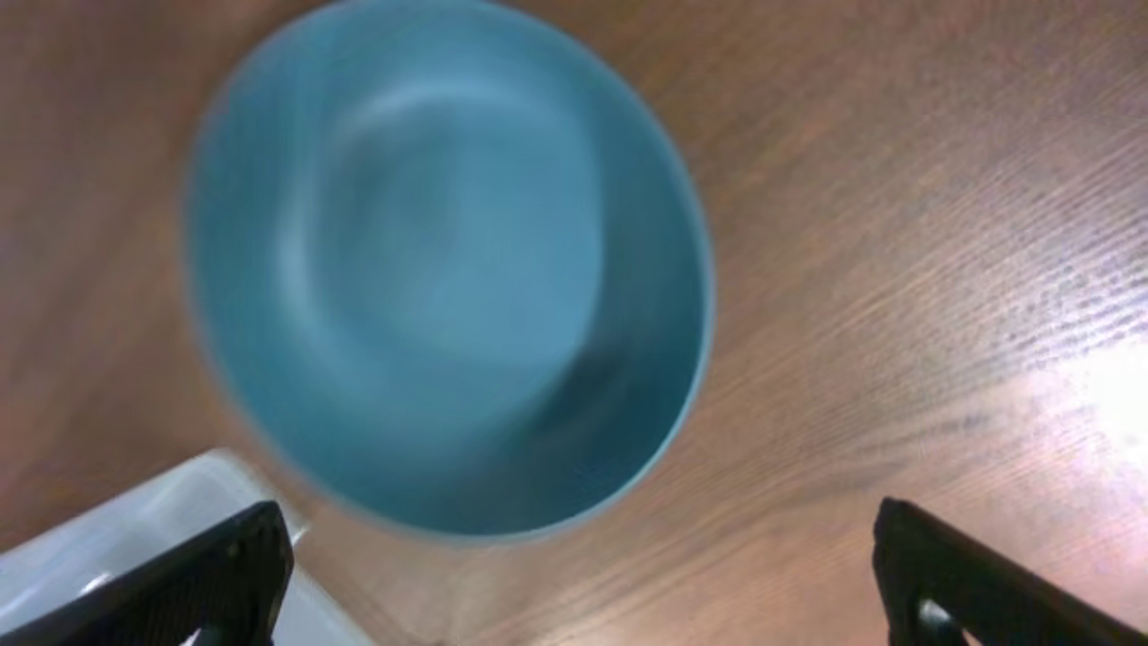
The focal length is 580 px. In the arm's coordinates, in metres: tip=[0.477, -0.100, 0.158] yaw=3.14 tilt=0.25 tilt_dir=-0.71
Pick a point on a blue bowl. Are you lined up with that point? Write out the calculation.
Blue bowl: at (449, 243)
Where the gripper would land: (640, 309)
Gap right in the image ≈ -0.082 m
Gap up in the image ≈ 0.025 m
Image right, in the arm's axes = (cos(yaw), sin(yaw)) = (cos(3.14), sin(3.14)) = (-1.000, 0.002)
Image up, in the arm's axes = (-sin(yaw), cos(yaw)) = (-0.002, -1.000)
Move = gap right · image right + gap up · image up = -0.082 · (-1.000, 0.002) + 0.025 · (-0.002, -1.000) = (0.082, -0.025) m
New position = tip + move = (0.477, -0.100) + (0.082, -0.025) = (0.559, -0.125) m
Distance to move = √(0.082² + (-0.025)²) = 0.086 m
Lined up (within 0.02 m)? 0.086 ≥ 0.02, so no
